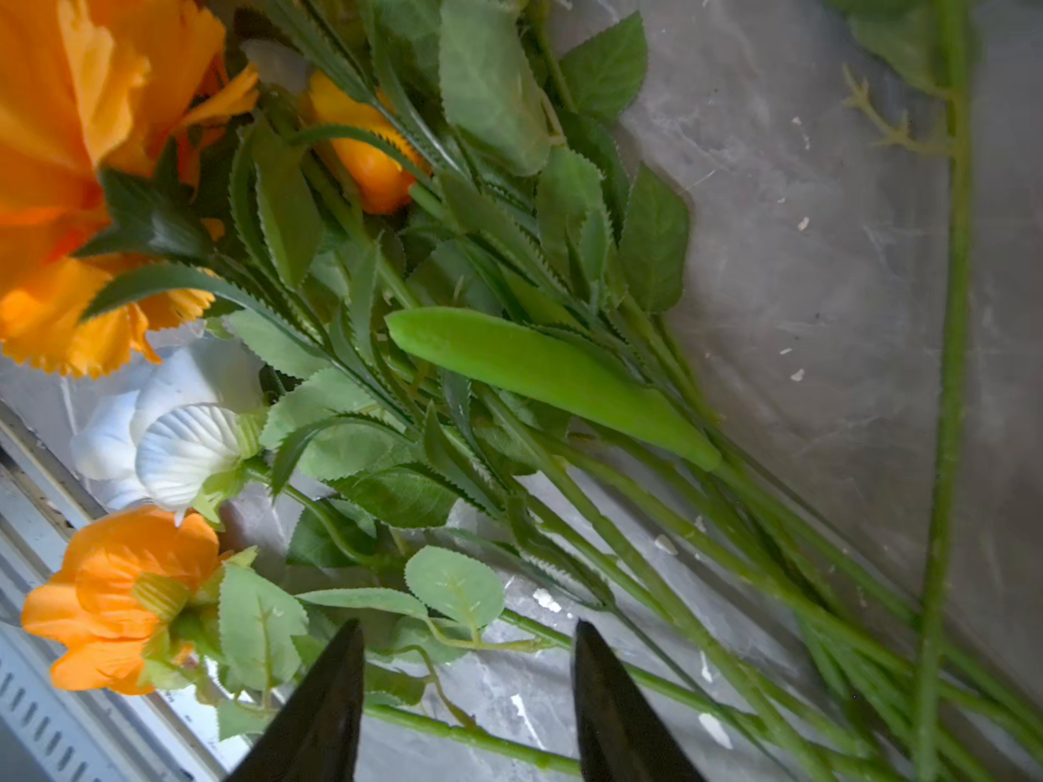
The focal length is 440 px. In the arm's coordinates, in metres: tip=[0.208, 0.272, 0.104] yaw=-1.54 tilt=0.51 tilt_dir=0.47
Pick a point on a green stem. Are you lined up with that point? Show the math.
Green stem: at (464, 735)
Spot straight below the gripper: (513, 517)
Offset right in the picture ~ -0.021 m
Offset up in the picture ~ -0.091 m
Picture right, in the arm's axes = (cos(yaw), sin(yaw)) = (cos(-1.54), sin(-1.54)) = (0.031, -1.000)
Picture up, in the arm's axes = (-sin(yaw), cos(yaw)) = (1.000, 0.031)
Move = offset right * picture right + offset up * picture up = -0.021 * (0.031, -1.000) + (-0.091) * (1.000, 0.031) = (-0.092, 0.018) m
Target = tip + move = (0.208, 0.272) + (-0.092, 0.018) = (0.116, 0.290) m
Distance to move = sqrt((-0.092)**2 + 0.018**2) = 0.094 m
Lined up (within 0.02 m)? 0.094 >= 0.02, so no
